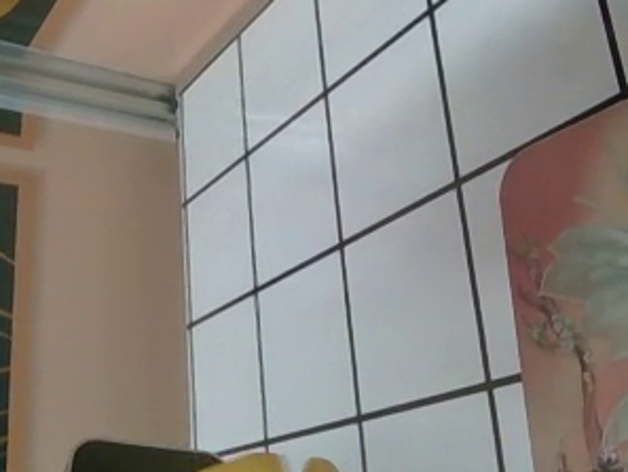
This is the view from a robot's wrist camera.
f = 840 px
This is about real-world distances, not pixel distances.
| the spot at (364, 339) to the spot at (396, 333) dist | 2.7 cm |
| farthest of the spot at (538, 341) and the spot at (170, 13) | the spot at (170, 13) |
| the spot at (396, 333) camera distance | 43.8 cm |
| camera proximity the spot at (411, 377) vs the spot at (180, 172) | the spot at (411, 377) |
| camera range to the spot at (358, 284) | 47.2 cm |
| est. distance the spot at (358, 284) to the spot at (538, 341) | 22.8 cm |
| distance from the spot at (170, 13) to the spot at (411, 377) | 38.4 cm |
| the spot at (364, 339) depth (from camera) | 46.0 cm |
